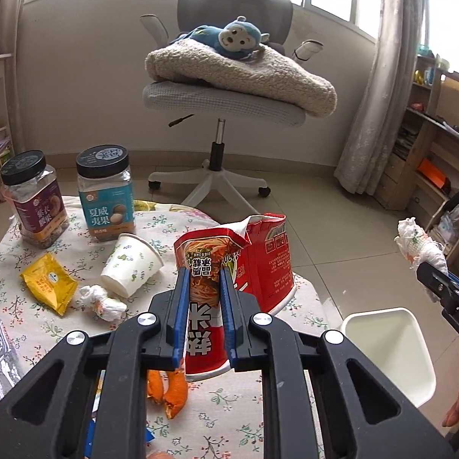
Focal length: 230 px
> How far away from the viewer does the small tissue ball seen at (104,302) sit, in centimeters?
It's 28.7 centimeters away.
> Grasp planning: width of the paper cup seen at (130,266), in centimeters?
About 6.9 centimeters, judging by the image.
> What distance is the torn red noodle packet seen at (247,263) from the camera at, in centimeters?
The camera is 16.6 centimeters from the torn red noodle packet seen at (247,263).
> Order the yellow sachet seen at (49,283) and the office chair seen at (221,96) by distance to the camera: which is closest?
It looks like the yellow sachet is nearer.
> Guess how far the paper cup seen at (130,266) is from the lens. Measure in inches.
About 12.6 inches.
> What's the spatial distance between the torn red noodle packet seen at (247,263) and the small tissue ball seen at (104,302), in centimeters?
Looks like 22.6 centimeters.
